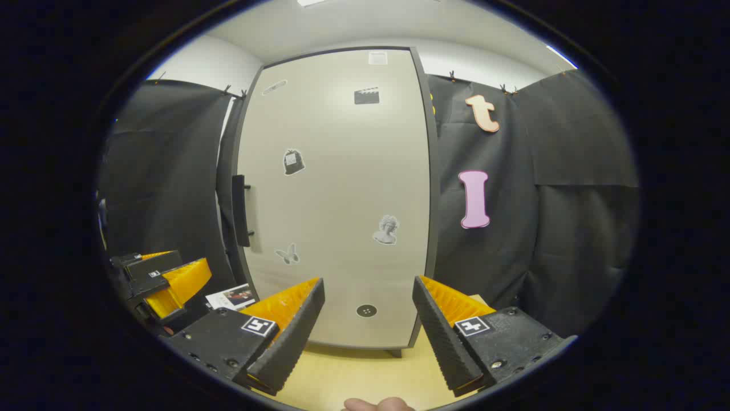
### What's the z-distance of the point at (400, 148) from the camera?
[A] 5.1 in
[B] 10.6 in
B

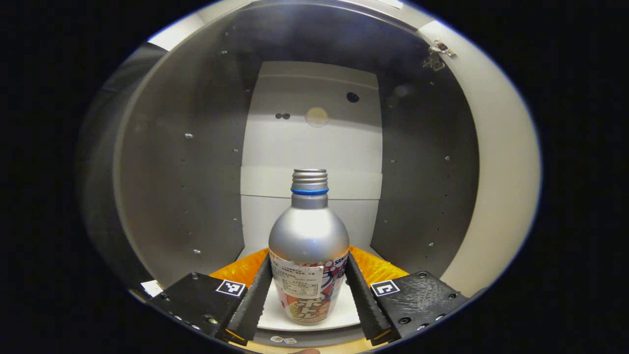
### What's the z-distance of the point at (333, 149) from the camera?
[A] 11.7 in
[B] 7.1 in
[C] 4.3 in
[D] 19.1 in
D

